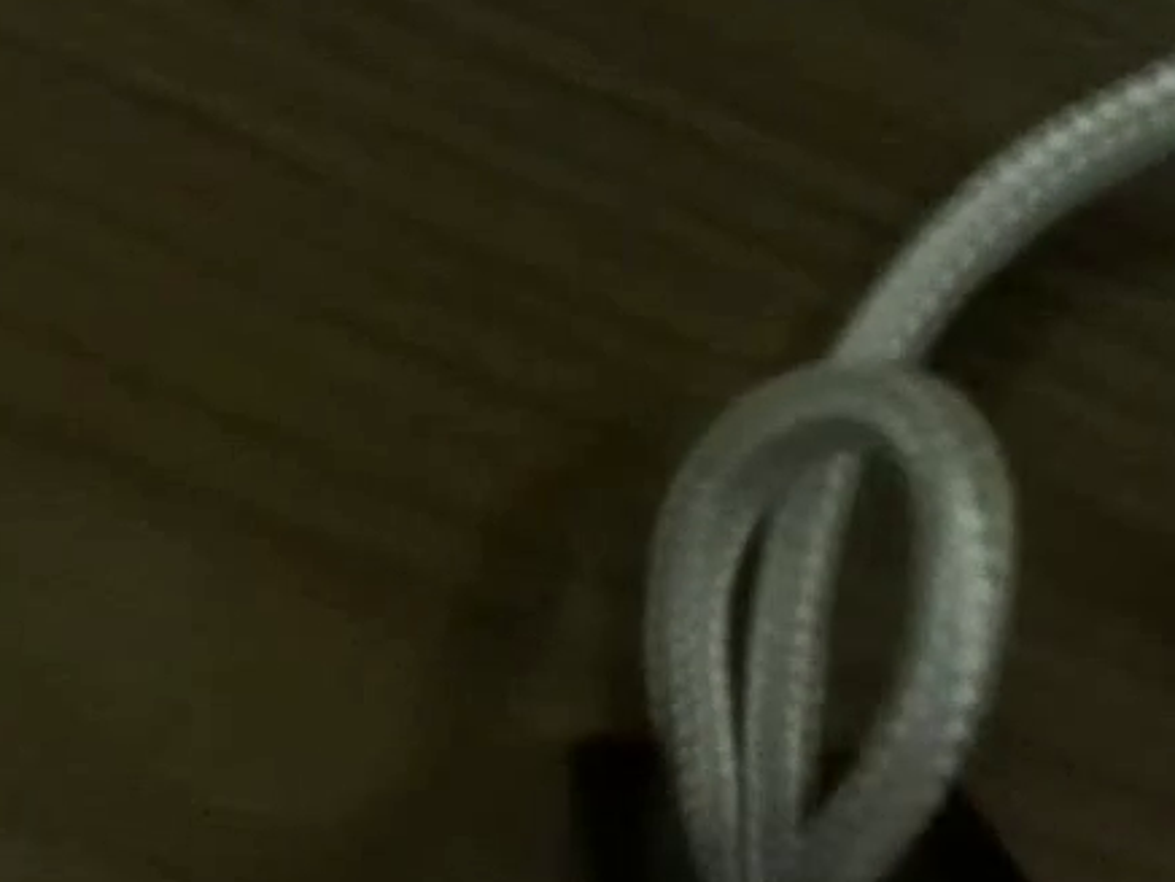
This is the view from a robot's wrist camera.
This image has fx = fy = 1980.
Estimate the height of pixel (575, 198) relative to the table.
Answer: 0.000 m
